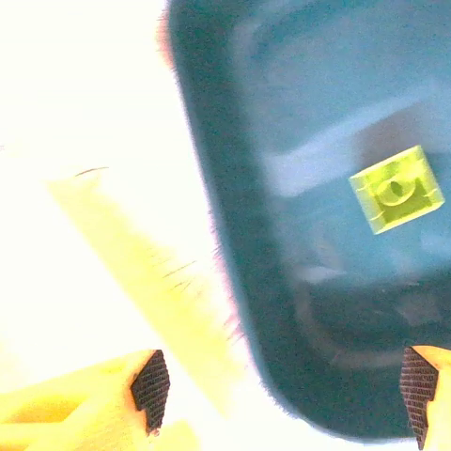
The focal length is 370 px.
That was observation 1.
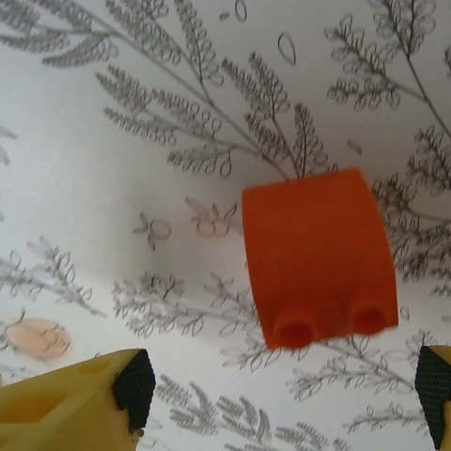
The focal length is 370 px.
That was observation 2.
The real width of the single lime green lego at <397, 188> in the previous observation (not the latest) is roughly 4.1 centimeters.
